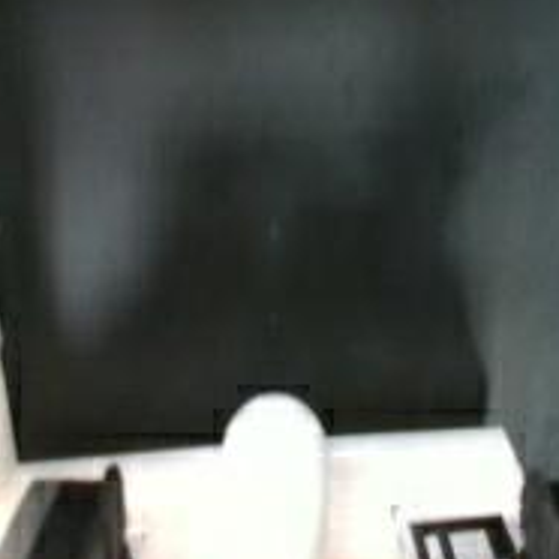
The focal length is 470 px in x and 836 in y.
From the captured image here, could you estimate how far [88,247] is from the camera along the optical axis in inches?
3.88

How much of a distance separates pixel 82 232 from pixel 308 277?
0.047 metres

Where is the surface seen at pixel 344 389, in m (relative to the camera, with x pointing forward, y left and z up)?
(0.112, -0.015, -0.015)

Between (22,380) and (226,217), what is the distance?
0.162ft

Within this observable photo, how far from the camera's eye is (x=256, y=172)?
0.317 feet

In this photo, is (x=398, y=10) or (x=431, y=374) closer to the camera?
(x=398, y=10)

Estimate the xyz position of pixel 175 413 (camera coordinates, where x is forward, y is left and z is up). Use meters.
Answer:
(0.110, 0.024, -0.017)

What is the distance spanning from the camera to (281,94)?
9.3 cm

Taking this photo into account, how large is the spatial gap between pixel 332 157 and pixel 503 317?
1.86 inches

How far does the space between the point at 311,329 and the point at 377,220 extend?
0.066 ft

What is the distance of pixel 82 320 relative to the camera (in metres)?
0.103

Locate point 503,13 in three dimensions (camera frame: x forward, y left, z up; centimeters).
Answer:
(9.2, -4.4, 2.9)

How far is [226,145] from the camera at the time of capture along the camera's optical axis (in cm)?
9.5

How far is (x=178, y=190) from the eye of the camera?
0.097m

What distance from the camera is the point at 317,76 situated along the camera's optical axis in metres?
0.093

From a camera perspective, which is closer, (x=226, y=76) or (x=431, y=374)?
(x=226, y=76)

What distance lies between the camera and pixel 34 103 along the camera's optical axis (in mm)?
91

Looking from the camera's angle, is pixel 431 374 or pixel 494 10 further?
pixel 431 374

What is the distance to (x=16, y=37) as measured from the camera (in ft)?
0.287

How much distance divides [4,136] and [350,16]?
0.067m

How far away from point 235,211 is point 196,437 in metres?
0.031
